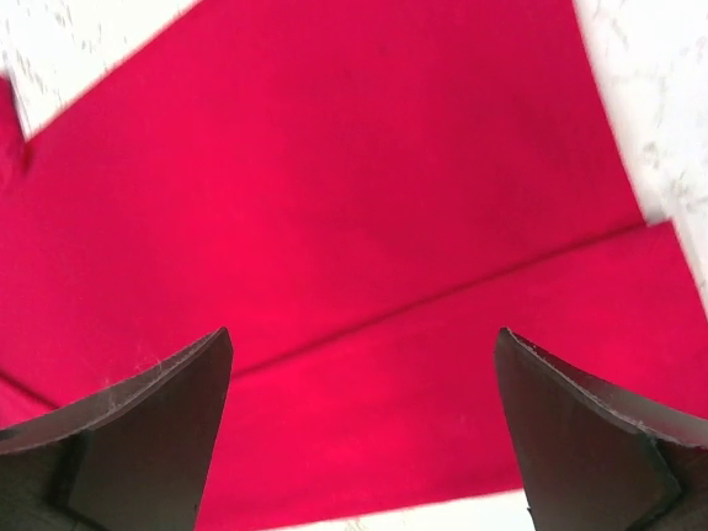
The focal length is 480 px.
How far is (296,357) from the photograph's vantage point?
0.988ft

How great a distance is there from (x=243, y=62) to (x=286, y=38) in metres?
0.032

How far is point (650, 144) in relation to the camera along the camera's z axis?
21.4 cm

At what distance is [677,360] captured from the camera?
21.6 centimetres

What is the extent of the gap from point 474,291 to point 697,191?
110mm

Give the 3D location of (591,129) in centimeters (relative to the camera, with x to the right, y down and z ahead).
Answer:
(11.0, -6.3, 22.0)

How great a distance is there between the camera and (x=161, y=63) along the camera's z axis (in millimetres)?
318

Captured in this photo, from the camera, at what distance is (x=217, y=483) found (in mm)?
340

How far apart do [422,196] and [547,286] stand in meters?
0.079

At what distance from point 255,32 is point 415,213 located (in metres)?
0.145

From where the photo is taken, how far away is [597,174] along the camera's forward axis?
0.727 feet

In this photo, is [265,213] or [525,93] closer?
[525,93]

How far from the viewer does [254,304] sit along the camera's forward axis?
30.9 cm

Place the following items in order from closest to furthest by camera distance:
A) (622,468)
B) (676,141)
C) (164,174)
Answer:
(622,468)
(676,141)
(164,174)

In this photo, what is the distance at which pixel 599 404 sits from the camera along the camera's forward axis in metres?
0.087

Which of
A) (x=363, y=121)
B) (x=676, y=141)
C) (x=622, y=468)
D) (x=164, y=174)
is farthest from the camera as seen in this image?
(x=164, y=174)

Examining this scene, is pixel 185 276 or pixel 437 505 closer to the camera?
pixel 437 505

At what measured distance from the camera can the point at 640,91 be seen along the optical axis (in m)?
0.214

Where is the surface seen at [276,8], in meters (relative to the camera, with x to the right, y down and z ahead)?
(-0.045, -0.148, 0.280)

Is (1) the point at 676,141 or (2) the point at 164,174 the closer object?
(1) the point at 676,141

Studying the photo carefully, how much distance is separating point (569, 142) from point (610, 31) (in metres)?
0.051

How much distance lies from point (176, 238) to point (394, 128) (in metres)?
0.167

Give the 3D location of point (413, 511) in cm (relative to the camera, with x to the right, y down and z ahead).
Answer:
(3.5, 14.8, 28.2)
